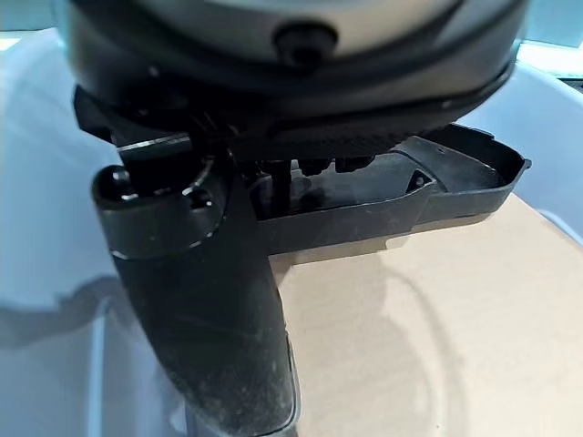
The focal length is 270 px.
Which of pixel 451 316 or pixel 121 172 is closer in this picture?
pixel 121 172

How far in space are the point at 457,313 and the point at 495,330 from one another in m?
0.02

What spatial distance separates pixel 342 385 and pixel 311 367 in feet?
0.05

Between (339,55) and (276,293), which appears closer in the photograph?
(339,55)

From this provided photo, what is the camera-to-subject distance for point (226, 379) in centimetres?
7.3

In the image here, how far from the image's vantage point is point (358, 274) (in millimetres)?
152

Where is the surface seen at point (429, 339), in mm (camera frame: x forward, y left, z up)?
(134, -67, -55)

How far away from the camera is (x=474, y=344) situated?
13.5 centimetres

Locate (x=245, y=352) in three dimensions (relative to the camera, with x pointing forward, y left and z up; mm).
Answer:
(70, 12, -32)

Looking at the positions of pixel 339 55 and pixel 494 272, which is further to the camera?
pixel 494 272

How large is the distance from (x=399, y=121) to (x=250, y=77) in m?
0.03

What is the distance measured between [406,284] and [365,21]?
0.14 m

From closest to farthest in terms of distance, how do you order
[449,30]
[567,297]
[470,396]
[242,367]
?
1. [449,30]
2. [242,367]
3. [470,396]
4. [567,297]

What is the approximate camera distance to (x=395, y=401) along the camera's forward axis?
0.12 metres

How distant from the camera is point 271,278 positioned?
71mm

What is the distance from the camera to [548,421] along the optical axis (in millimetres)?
116

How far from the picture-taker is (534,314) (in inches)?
5.84

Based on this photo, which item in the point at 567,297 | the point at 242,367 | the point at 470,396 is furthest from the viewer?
the point at 567,297

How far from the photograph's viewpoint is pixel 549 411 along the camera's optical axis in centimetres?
11.8

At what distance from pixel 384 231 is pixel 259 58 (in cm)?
13.7

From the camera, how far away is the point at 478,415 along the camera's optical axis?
4.54 inches

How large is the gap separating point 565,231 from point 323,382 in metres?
0.24

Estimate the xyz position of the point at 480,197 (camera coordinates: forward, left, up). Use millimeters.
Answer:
(185, -128, 21)
